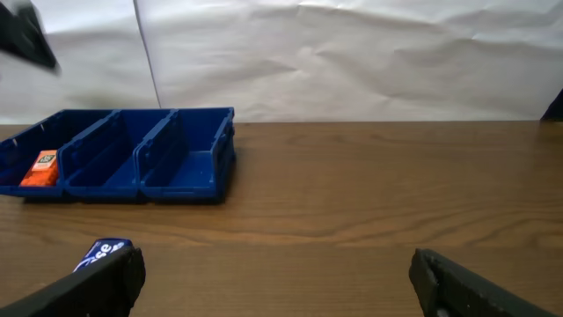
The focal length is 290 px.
The distance between the lens and the blue tray @ (x=155, y=153) is 39 cm.
The sideways correction needed to align the end effector with the blue tray @ (x=155, y=153) is 17 cm to the left.
